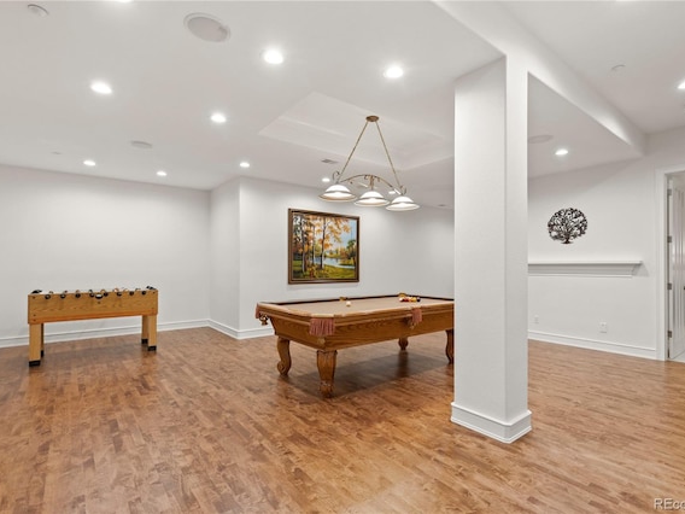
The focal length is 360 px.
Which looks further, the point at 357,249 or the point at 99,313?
the point at 357,249

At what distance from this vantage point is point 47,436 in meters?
2.62

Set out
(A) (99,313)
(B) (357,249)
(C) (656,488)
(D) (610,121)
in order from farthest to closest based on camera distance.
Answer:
(B) (357,249) → (A) (99,313) → (D) (610,121) → (C) (656,488)

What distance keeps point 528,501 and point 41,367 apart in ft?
17.2

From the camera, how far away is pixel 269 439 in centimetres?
255

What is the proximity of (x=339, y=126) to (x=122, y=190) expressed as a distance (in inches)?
167

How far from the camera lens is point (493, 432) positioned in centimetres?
251

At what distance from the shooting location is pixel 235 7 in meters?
2.14

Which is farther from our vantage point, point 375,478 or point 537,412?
point 537,412

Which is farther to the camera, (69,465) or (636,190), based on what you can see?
(636,190)

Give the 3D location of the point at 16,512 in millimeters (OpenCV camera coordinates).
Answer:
(-1620, 1267, 1805)

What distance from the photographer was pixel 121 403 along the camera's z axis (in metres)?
3.23

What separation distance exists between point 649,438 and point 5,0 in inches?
195

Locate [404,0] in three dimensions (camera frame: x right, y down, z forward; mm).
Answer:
(352, -1447, 2025)

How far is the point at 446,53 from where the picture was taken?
2.51 m

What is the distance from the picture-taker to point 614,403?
3.14 metres

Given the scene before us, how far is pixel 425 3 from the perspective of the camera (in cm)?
204

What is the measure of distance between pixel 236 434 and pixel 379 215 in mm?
5916

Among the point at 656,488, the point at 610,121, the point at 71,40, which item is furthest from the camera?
the point at 610,121

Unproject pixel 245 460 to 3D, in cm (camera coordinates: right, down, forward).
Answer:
(-61, 129, 228)

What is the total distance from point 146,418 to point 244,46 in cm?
294

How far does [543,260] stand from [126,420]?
5.94 metres

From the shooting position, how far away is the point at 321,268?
6911 mm
